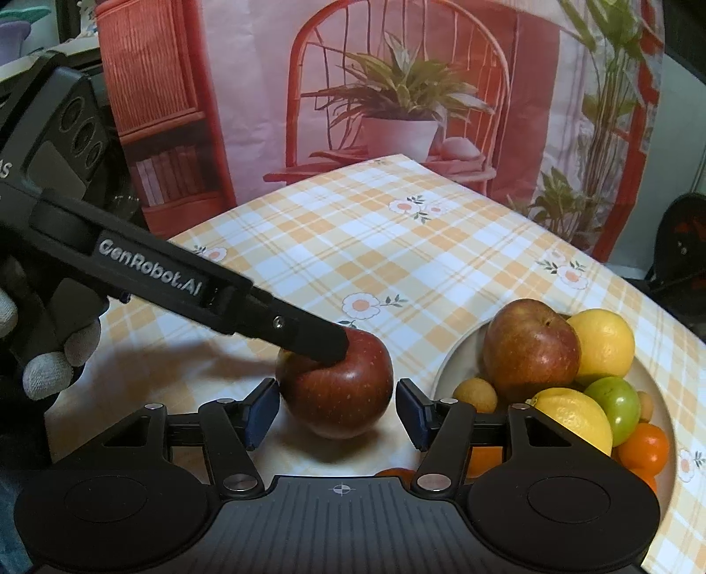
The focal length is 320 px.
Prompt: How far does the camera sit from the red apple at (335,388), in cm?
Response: 13.3 cm

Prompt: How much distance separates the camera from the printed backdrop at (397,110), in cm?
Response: 49.7 cm

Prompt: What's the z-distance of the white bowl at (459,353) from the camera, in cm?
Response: 19.8 cm

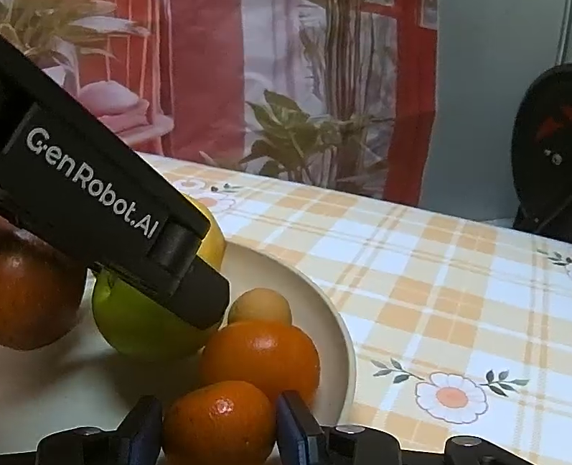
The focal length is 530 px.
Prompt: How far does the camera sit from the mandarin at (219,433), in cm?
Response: 12.6 cm

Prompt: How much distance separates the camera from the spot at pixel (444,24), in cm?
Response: 128.2 cm

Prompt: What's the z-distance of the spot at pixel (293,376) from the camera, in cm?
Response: 17.3 cm

